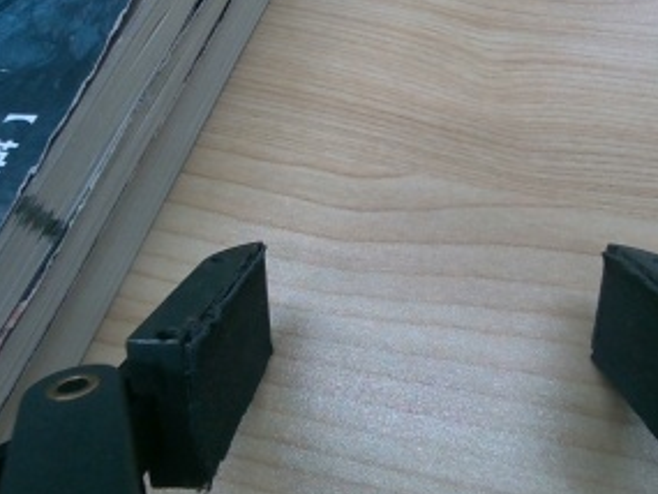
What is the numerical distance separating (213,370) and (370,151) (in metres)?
0.08

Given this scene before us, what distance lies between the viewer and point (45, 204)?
9.1cm

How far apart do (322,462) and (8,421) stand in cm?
5.3

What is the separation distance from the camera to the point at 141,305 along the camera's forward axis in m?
0.12

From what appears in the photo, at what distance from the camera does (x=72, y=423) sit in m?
0.06

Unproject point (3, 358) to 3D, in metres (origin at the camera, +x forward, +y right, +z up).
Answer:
(0.088, -0.052, -0.018)

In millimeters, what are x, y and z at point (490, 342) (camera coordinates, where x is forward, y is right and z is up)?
(103, 34, -20)

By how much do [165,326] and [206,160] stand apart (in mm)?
77

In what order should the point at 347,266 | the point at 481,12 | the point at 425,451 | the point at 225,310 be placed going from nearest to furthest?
the point at 225,310 → the point at 425,451 → the point at 347,266 → the point at 481,12

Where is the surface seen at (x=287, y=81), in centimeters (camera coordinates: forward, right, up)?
(14.7, -1.2, 4.8)

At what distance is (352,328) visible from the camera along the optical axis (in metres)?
0.11

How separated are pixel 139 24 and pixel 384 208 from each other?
0.214 ft

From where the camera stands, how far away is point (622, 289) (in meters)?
0.08

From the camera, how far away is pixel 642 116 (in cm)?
12.8

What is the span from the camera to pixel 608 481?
8.8 cm

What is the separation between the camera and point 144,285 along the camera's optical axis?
0.391ft

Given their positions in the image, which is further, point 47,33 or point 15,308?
point 47,33

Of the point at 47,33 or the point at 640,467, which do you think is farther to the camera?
the point at 47,33

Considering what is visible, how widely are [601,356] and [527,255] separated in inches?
1.10

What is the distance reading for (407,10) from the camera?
0.16m

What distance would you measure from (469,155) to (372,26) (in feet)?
0.19

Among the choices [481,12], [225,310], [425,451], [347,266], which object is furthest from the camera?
[481,12]

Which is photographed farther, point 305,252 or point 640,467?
point 305,252
